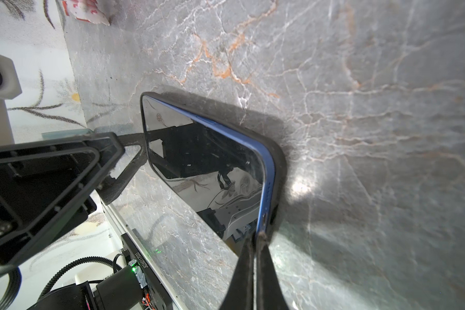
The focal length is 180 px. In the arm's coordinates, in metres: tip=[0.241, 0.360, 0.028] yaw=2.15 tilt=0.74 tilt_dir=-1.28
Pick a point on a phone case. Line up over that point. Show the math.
Phone case: pixel (280, 165)
Going straight down, the gripper lands at: (271, 230)
Error right in the picture ≈ 0.007 m
Error up in the picture ≈ 0.041 m
Picture right, in the arm's axes = (cos(yaw), sin(yaw)) = (cos(2.15), sin(2.15)) = (-0.547, 0.837)
Picture up, in the arm's axes = (-sin(yaw), cos(yaw)) = (-0.837, -0.547)
Move = error right × picture right + error up × picture up = 0.007 × (-0.547, 0.837) + 0.041 × (-0.837, -0.547) = (-0.038, -0.017) m
New position = tip + move = (0.241, 0.360) + (-0.038, -0.017) = (0.203, 0.343) m
Length of the move = √((-0.038)² + (-0.017)²) = 0.042 m
Lined up to begin with (within 0.02 m)? 0.042 ≥ 0.02, so no
